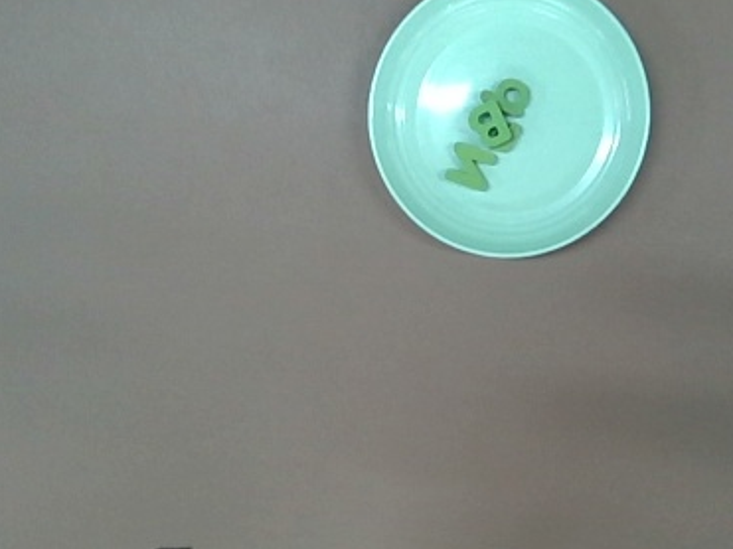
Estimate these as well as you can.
width (the green plate seen at (494, 26))	19.9 centimetres
distance camera to the green plate seen at (494, 26)	54.9 centimetres
